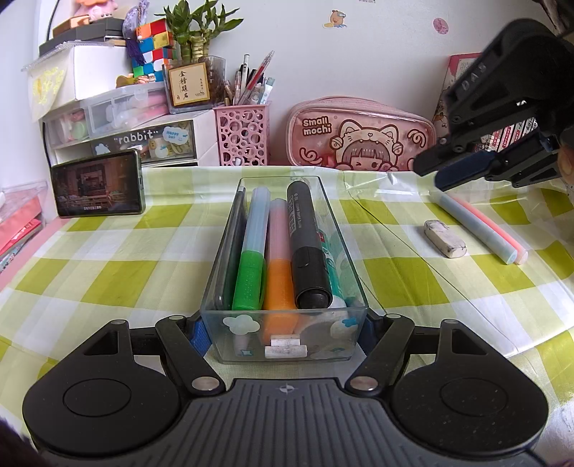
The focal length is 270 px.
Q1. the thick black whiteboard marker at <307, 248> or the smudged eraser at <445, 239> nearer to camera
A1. The thick black whiteboard marker.

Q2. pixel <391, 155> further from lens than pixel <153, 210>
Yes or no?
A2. Yes

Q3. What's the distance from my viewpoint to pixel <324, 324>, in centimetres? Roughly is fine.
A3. Approximately 11 cm.

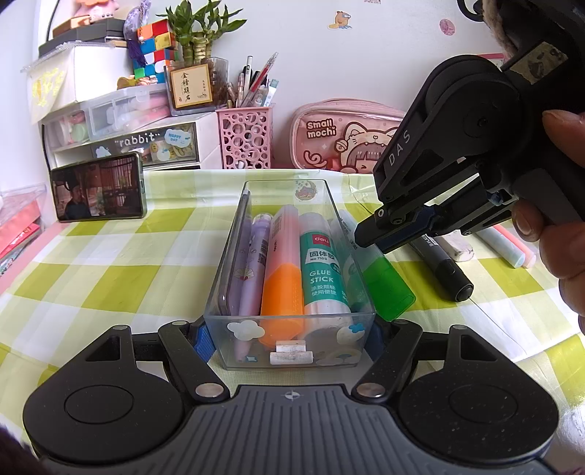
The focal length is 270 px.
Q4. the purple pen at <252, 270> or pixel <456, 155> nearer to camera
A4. Pixel <456, 155>.

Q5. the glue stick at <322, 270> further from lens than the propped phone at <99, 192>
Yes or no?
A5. No

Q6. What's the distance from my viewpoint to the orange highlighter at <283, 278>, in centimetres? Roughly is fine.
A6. Approximately 14 cm.

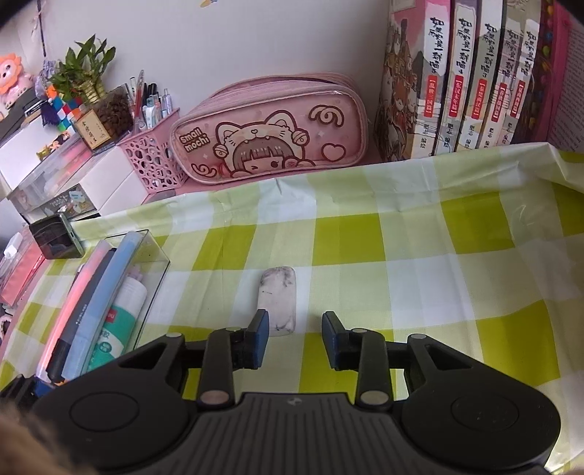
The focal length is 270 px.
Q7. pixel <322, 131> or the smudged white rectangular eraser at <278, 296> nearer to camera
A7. The smudged white rectangular eraser at <278, 296>.

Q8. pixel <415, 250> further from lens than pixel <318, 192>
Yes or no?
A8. No

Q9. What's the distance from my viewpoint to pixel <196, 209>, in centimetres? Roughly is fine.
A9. Approximately 27 cm.

